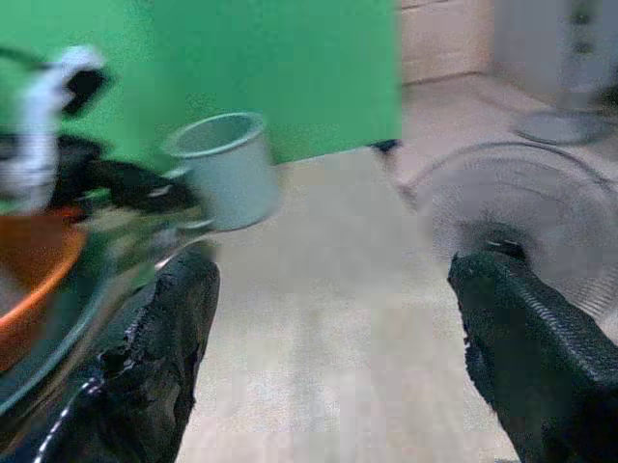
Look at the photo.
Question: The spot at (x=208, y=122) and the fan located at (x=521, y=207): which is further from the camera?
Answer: fan located at (x=521, y=207)

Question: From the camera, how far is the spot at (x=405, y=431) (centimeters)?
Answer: 17.5

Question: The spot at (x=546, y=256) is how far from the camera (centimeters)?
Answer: 72.7

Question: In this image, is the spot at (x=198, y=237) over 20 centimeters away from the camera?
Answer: yes

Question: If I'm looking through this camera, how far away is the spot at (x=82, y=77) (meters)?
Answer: 0.249

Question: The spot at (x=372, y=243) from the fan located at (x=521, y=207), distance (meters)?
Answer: 0.600

